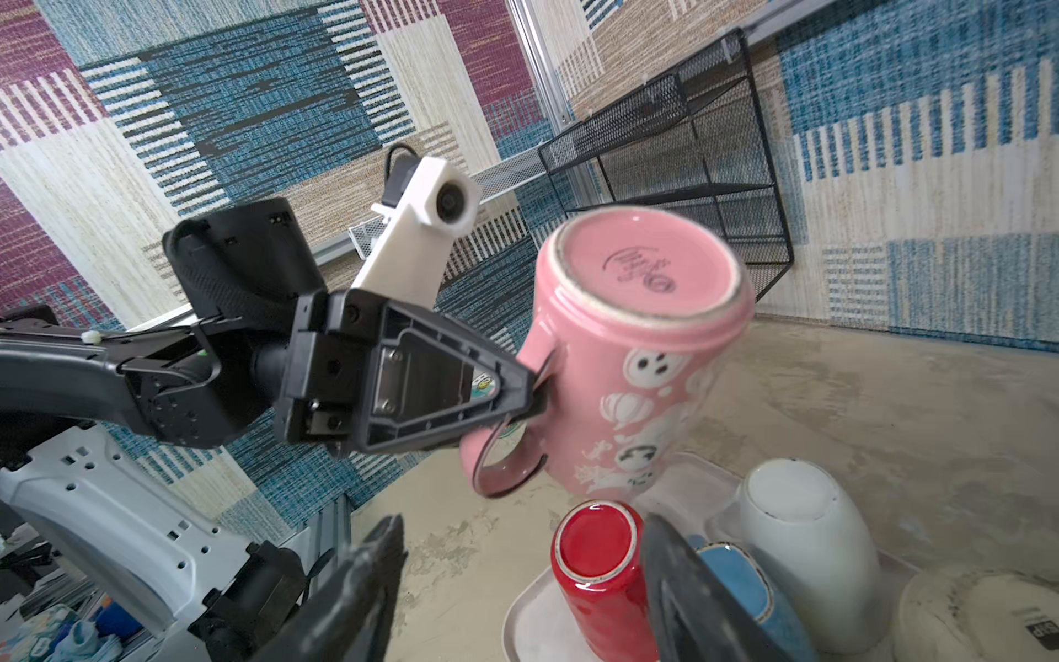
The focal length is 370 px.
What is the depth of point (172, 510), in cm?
36.9
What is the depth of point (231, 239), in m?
0.206
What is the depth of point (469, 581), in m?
0.433
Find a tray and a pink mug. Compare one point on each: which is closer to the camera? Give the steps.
Tray: pixel (546, 614), depth ≈ 35.8 cm
Pink mug: pixel (645, 291), depth ≈ 14.0 cm
Depths: 14.0 < 35.8
Answer: pink mug
